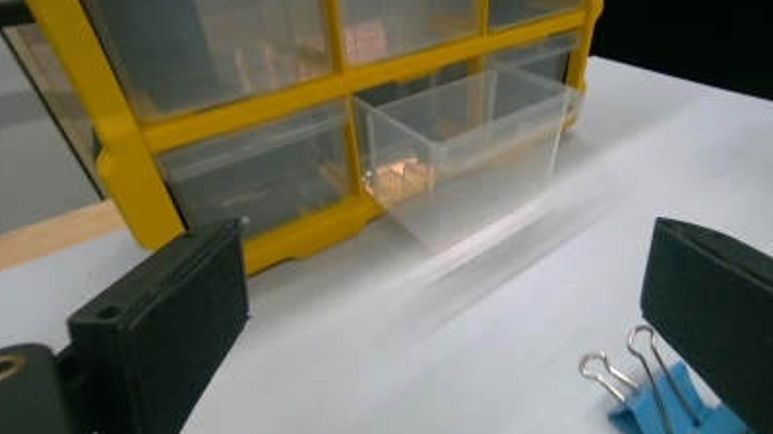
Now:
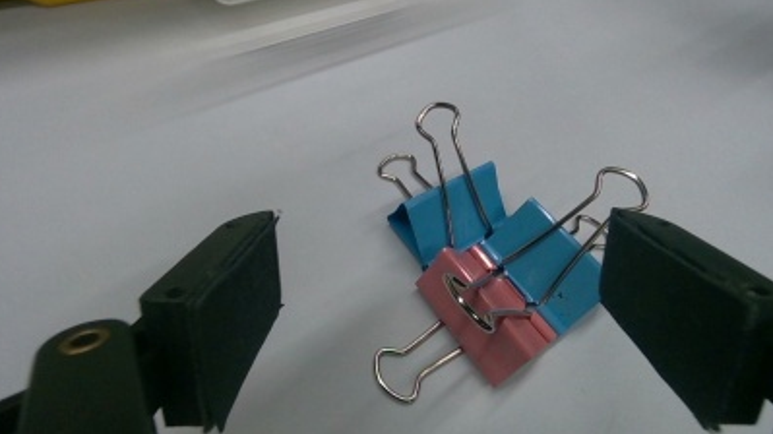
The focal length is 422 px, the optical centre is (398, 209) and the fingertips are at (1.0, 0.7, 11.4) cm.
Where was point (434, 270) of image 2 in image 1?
out of view
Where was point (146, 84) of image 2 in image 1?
[385, 313]
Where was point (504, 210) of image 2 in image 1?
[702, 401]
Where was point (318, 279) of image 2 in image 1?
out of view
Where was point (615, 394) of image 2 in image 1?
out of view
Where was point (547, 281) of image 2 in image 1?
out of view
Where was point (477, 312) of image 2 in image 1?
out of view
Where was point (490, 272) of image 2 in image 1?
out of view
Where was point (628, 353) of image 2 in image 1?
out of view
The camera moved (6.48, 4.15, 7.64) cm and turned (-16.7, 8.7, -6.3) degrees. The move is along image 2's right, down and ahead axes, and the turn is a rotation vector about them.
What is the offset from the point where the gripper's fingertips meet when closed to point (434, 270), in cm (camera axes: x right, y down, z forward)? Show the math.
In image 1: out of view, so can't triangulate
Estimated depth ≈ 14.1 cm
Right of the camera = (x - centre x) * depth / focal length = (434 - 398) * 14.1 / 422 = 1.2 cm
Down from the camera = (y - centre y) * depth / focal length = (270 - 209) * 14.1 / 422 = 2.0 cm
Offset = (right, down, depth) - fingertips = (1.2, 2.0, 14.1) - (1.0, 0.7, 11.4) = (0.2, 1.3, 2.7) cm
Between the fingers? no
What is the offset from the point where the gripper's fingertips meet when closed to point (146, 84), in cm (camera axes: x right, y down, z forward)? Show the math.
In image 1: (385, 313)
Lens distortion: small
Corrected for the turn = (385, 313) rotated by (16.7, -8.7, 6.3) degrees = (316, 183)
Shift in x = 316 - 146 = 170 px
Pixels from centre = 316 - 398 = -82 px
Depth = (focal length * move right - pixels from centre * move ahead) / shift = (422 * 6.48 - (-82) * 7.64) / 170 = (2734.56 - (-626.48)) / 170 = 3361.04 / 170 = 19.8 cm
Right of the camera = (x - centre x) * depth / focal length = (146 - 398) * 19.8 / 422 = -11.8 cm
Down from the camera = (y - centre y) * depth / focal length = (84 - 209) * 19.8 / 422 = -5.9 cm
Offset = (right, down, depth) - fingertips = (-11.8, -5.9, 19.8) - (1.0, 0.7, 11.4) = (-12.8, -6.6, 8.4) cm
Between the fingers? no
